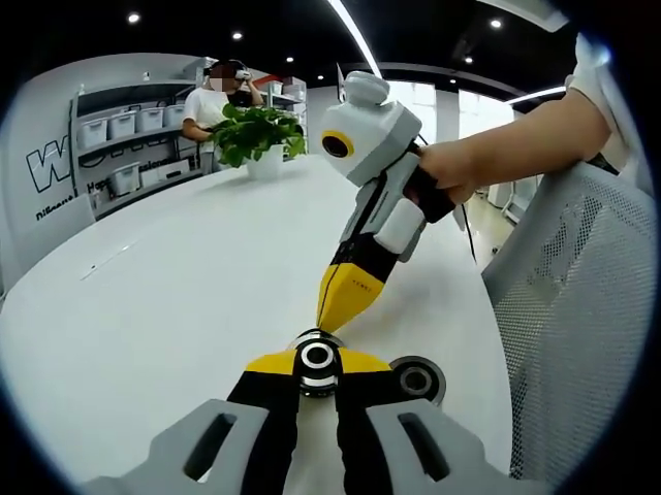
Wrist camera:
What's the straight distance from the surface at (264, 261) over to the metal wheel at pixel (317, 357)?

15.8 cm.

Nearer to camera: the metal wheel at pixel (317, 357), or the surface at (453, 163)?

The metal wheel at pixel (317, 357).

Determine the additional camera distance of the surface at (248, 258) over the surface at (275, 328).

9.7 cm.

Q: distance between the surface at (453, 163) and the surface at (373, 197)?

7.6 cm.

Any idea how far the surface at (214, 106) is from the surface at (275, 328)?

175.4 cm.

